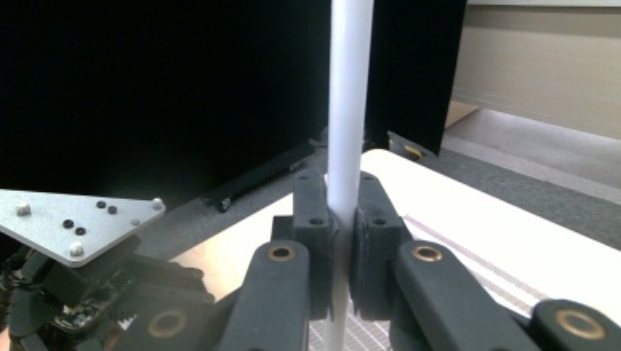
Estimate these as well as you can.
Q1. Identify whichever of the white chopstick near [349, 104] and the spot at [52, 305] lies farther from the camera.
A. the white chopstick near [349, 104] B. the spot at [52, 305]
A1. B

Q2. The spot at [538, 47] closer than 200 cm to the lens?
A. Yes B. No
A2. A

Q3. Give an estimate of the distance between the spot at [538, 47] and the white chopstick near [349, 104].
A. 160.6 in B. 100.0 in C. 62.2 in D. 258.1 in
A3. C

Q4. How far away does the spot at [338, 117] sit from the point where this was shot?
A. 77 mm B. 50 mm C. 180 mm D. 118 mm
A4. A

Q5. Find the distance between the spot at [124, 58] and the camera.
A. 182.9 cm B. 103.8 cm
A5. B

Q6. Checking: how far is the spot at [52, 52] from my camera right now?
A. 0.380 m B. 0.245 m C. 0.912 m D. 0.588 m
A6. C

